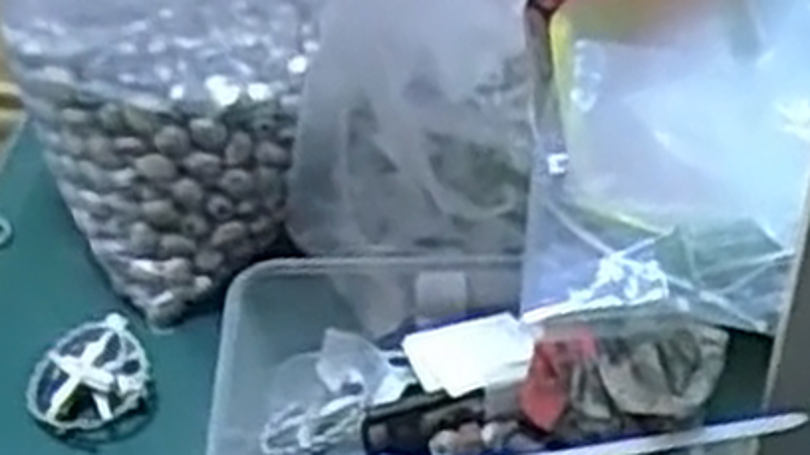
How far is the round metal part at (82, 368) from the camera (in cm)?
76.9
